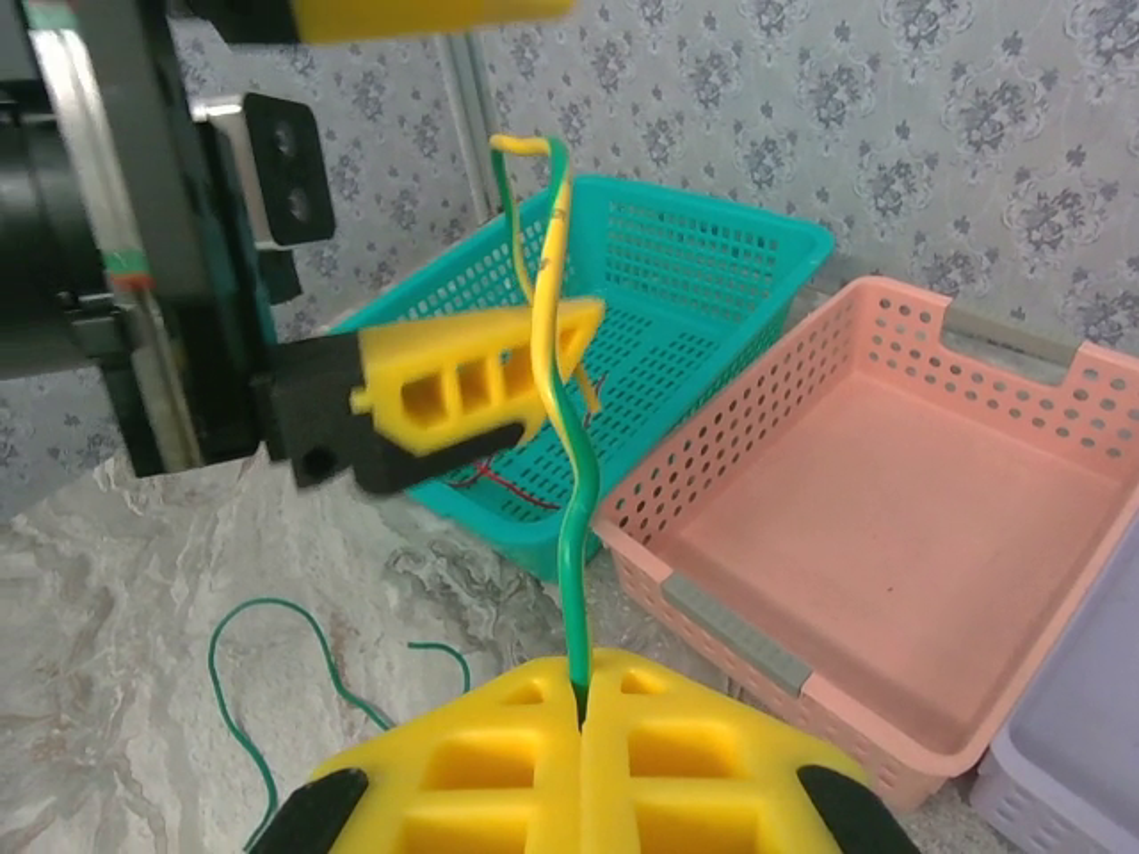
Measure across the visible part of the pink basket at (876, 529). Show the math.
Real span ≈ 21.3 cm
Opposite edges: (743, 373), (1064, 621)
Apparent span = √((1064 − 743)² + (621 − 373)²) = 406 px
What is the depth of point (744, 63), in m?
0.578
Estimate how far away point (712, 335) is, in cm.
60.1
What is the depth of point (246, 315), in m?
0.135
